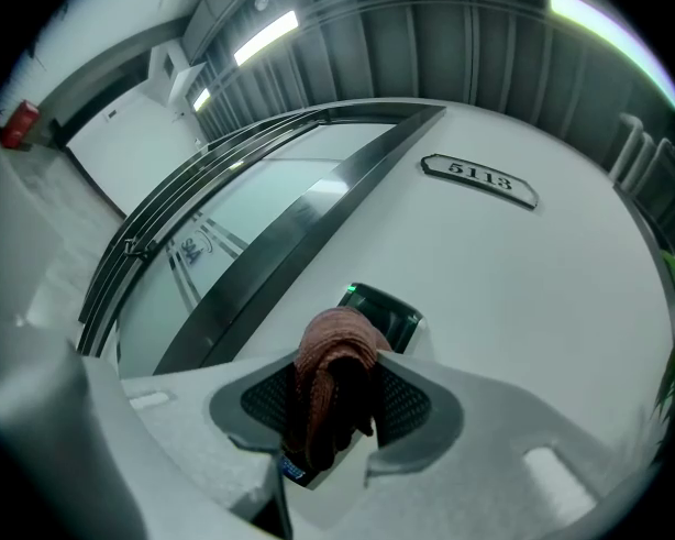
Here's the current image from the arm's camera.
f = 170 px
Estimate the distance between the camera and the small green light. Use a full sentence.
The small green light has a depth from the camera of 6.2 inches.

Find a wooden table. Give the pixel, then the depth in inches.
This photo doesn't show any wooden table.

